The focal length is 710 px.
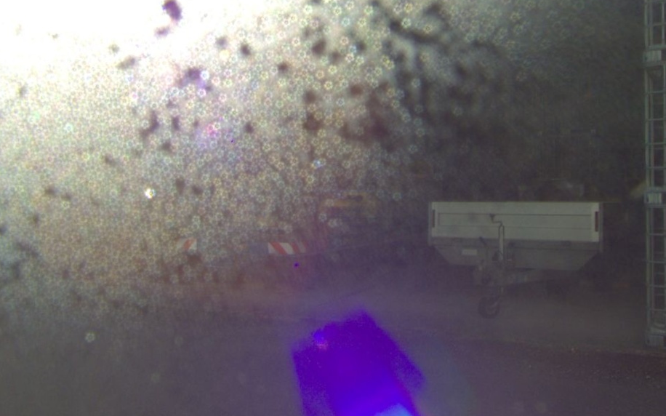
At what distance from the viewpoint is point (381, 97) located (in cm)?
2259

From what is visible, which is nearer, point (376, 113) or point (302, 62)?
point (302, 62)

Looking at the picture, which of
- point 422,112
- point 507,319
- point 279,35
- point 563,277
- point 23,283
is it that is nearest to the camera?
point 507,319

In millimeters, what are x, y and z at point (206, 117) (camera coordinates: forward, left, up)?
(10874, 1967, 1345)

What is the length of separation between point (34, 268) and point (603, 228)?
7971 millimetres

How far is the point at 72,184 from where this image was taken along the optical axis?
1115cm

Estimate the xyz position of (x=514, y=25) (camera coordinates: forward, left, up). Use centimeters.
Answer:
(1588, -388, 379)

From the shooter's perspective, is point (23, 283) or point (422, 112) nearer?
point (23, 283)

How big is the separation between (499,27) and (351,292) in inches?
330

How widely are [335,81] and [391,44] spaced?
4170 mm

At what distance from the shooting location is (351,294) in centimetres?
923

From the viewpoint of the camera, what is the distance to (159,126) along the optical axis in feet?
32.8

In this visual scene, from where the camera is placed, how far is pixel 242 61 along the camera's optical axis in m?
19.1

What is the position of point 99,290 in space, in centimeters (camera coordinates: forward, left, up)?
(926, 310, -106)

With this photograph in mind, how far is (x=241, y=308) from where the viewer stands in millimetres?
8029

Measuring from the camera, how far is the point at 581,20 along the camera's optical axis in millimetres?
15393

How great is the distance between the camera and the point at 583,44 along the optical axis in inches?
671

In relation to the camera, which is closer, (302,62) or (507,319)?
(507,319)

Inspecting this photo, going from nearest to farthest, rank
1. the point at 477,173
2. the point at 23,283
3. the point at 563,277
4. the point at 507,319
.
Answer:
the point at 507,319, the point at 563,277, the point at 23,283, the point at 477,173

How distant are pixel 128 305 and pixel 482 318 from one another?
402 cm

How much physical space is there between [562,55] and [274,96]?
850cm

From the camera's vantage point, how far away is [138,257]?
10149mm

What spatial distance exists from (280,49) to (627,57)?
8375mm
